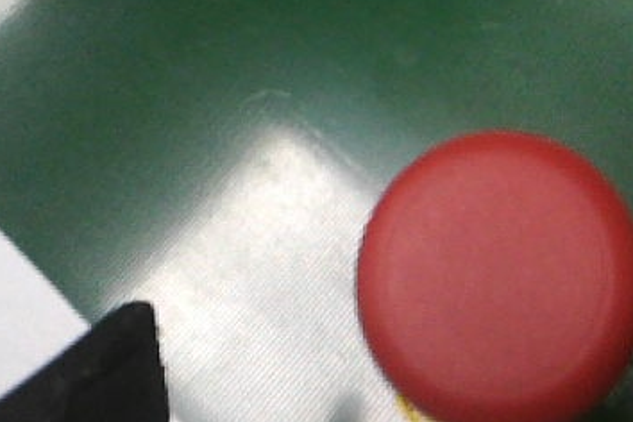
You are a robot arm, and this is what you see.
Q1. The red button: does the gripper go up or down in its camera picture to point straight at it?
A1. The gripper, to aim squarely at the red button, must move in the image up.

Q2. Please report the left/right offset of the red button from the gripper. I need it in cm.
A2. Centering the tool tip on the red button calls for a sideways translation of 0.5 cm to the right.

